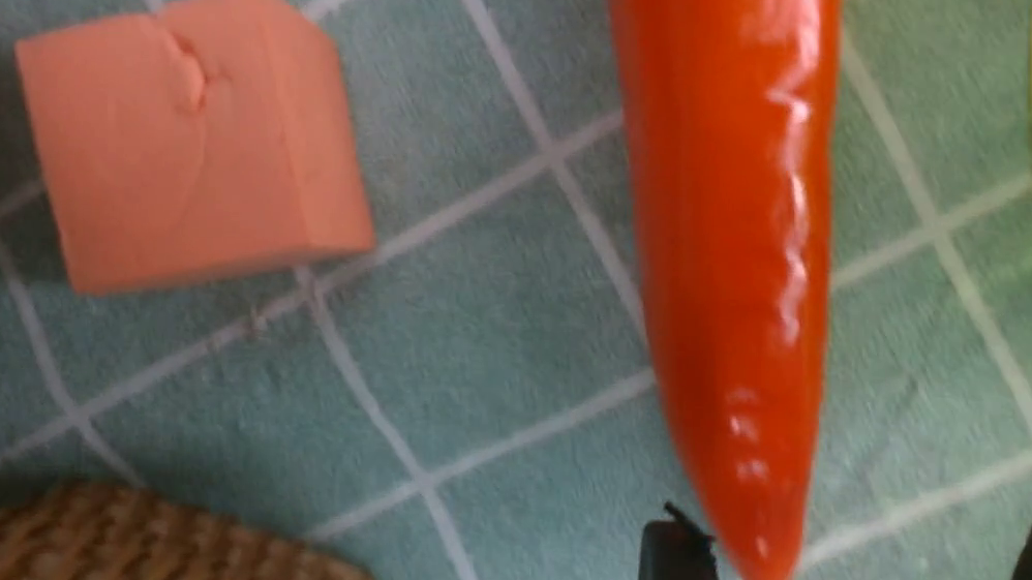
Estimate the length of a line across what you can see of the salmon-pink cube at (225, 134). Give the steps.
Actual size ≈ 5.2 cm
Edges: (43, 174), (349, 108)
Size in pixels = √((349 − 43)² + (174 − 108)²) = 313 px
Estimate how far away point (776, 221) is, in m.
0.13
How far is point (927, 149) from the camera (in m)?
0.16
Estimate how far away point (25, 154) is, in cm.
18.1
